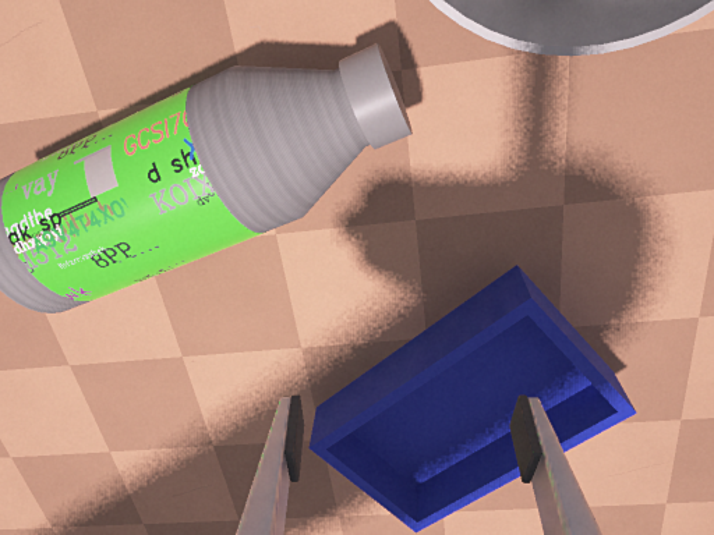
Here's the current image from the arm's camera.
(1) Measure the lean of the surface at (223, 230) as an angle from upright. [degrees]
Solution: 53 degrees
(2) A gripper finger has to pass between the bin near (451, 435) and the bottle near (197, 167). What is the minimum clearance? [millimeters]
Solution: 78 mm
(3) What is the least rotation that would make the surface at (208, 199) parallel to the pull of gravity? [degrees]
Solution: 82 degrees
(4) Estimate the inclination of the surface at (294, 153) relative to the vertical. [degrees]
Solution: 64 degrees
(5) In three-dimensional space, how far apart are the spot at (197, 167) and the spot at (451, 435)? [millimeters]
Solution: 181 mm
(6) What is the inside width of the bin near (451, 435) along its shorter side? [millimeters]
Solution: 64 mm
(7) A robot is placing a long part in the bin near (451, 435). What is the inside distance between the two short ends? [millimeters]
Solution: 110 mm
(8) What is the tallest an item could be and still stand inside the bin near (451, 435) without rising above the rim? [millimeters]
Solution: 22 mm
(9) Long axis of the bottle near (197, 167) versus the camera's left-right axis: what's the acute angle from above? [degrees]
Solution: 24 degrees
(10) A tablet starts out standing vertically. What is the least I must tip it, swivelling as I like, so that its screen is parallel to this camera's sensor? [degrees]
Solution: 62 degrees
